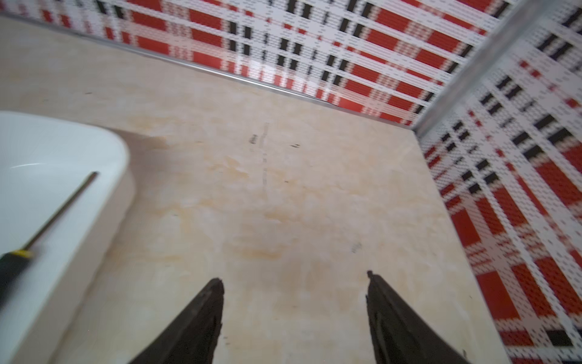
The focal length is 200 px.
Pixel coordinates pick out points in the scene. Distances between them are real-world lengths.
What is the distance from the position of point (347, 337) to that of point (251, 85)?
0.494 metres

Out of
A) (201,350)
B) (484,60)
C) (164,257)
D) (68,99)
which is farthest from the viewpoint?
(484,60)

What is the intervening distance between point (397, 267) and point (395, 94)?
38.8cm

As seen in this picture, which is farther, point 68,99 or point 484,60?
point 484,60

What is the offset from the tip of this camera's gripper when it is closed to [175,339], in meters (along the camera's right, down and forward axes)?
(-0.035, -0.005, -0.033)

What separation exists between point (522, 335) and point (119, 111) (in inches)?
28.11

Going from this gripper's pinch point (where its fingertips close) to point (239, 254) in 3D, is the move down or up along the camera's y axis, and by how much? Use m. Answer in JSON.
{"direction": "down", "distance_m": 0.036}

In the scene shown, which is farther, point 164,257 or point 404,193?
point 404,193

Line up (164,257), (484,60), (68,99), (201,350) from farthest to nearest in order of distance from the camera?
(484,60) > (68,99) > (164,257) > (201,350)

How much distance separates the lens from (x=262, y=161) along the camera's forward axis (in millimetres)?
358

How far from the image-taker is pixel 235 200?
0.301 meters

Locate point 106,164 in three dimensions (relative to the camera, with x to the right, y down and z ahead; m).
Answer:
(-0.207, -0.017, 0.230)

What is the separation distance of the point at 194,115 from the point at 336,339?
1.322 feet

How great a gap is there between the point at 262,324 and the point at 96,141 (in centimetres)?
26.8

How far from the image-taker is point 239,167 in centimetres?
33.9

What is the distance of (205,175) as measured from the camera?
31.4 centimetres

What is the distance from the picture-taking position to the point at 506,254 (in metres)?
0.341

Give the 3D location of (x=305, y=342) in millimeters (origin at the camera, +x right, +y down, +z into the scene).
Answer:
(16, 163, 219)

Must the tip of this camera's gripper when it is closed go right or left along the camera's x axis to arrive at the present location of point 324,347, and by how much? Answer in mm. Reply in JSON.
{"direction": "right", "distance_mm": 37}

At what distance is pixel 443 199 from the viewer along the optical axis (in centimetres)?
46.3

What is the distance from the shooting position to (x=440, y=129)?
0.502m

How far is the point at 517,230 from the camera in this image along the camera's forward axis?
0.333 m

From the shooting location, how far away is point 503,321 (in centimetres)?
31.8

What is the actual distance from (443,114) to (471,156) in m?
0.124

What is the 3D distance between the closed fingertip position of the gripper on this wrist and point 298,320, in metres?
0.166

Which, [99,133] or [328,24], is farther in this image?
[328,24]

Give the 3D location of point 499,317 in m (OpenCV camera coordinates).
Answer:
(0.334, 0.203, 0.324)
